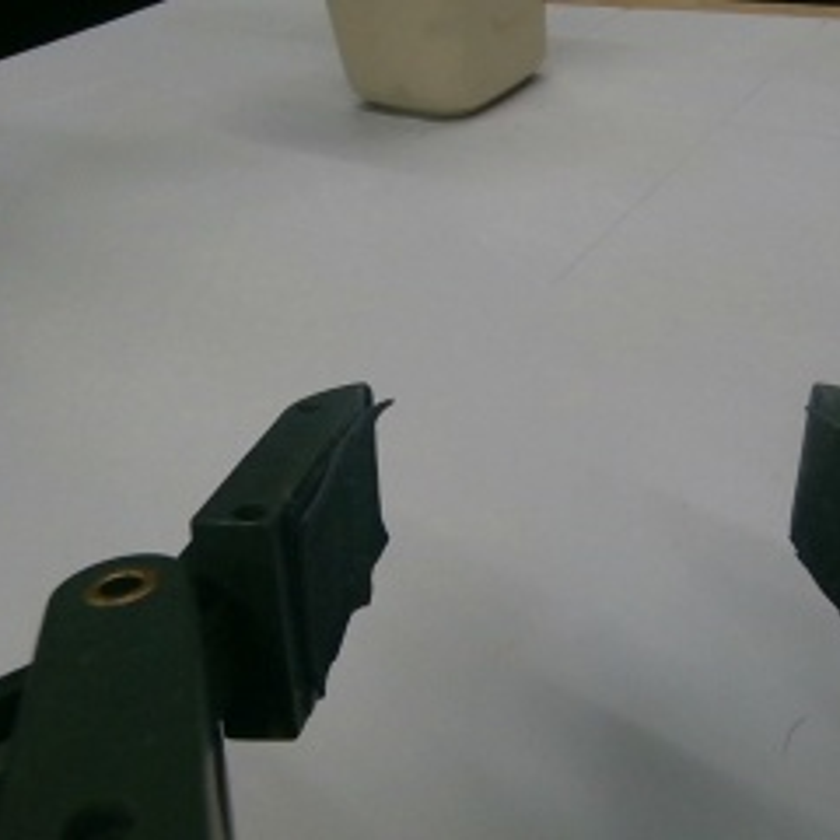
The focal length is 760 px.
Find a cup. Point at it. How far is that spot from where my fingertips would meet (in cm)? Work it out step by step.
Where the fingertips would meet: at (587, 464), depth ≈ 11.2 cm
Cup: at (439, 54), depth ≈ 32.0 cm
Forward = object depth − fingertip depth = 32.0 − 11.2 = 20.8 cm
Right of the fingertips ≈ -4.6 cm
Down from the fingertips ≈ -16.1 cm
Straight-line distance = √(forward² + right² + down²) = √(20.8² + (-4.6)² + (-16.1)²) = 26.7 cm
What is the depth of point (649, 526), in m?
0.160
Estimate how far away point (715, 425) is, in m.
0.180
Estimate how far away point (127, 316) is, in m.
0.247
